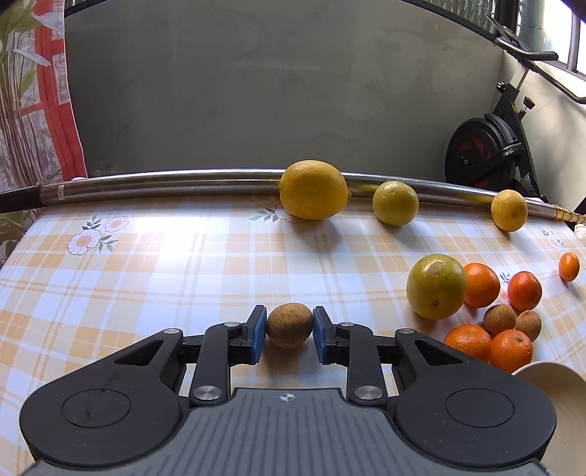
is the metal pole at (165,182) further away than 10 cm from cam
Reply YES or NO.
YES.
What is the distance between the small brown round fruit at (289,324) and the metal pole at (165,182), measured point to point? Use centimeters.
21.4 cm.
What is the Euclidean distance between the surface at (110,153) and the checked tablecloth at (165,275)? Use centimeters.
133.8 cm.
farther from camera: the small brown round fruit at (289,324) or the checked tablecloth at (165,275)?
The checked tablecloth.
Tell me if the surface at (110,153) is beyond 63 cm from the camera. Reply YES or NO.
YES.
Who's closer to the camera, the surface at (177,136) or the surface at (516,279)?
The surface at (516,279).
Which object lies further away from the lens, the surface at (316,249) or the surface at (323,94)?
The surface at (323,94).
